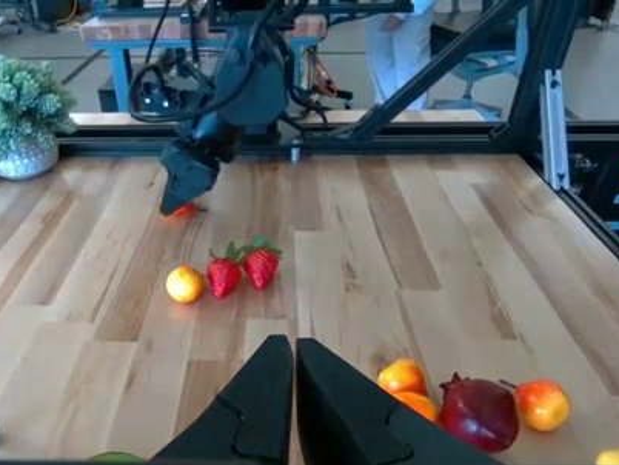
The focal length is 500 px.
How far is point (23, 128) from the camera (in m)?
0.600
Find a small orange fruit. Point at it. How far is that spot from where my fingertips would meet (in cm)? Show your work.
Where the fingertips would meet: pixel (291, 367), depth ≈ 11.0 cm
Small orange fruit: pixel (401, 378), depth ≈ 34.0 cm
Ahead = object depth − fingertip depth = 34.0 − 11.0 = 23.0 cm
Right of the fingertips ≈ 9.7 cm
Down from the fingertips ≈ 4.7 cm
Total distance = √(ahead² + right² + down²) = √(23.0² + 9.7² + 4.7²) = 25.4 cm
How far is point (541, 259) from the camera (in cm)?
48.7
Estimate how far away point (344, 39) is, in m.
3.904
